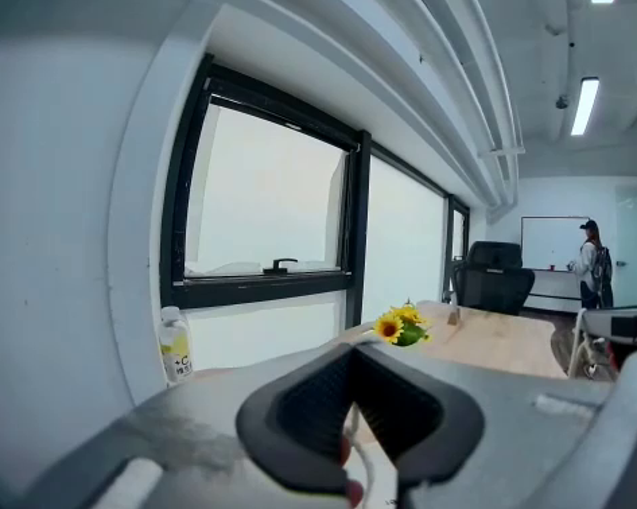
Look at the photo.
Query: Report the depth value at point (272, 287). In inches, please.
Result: 34.6 in
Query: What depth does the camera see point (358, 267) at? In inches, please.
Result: 44.7 in
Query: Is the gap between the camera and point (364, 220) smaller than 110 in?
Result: Yep
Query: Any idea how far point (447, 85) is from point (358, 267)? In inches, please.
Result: 44.5 in
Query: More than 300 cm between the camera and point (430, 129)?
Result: Nope
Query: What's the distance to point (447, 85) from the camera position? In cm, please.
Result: 72.4 cm
